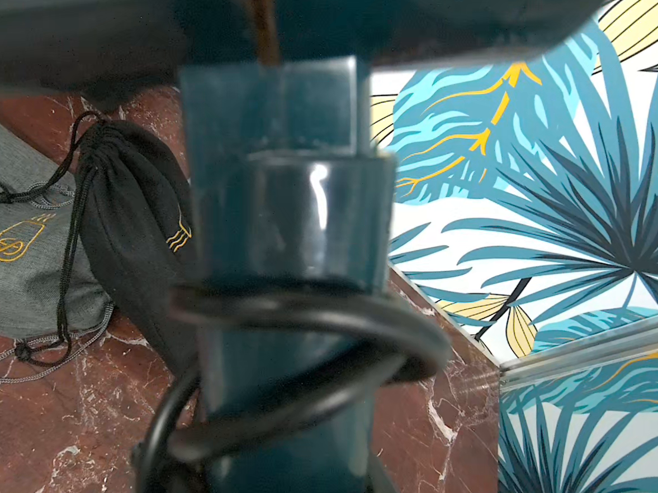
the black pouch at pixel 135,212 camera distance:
29 centimetres
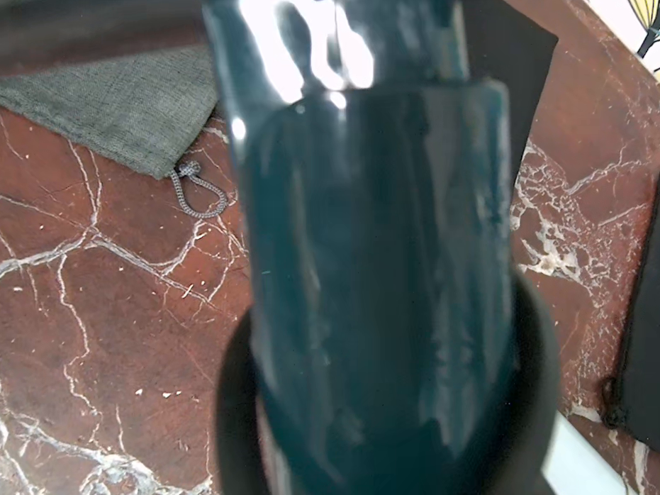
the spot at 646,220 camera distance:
42 centimetres
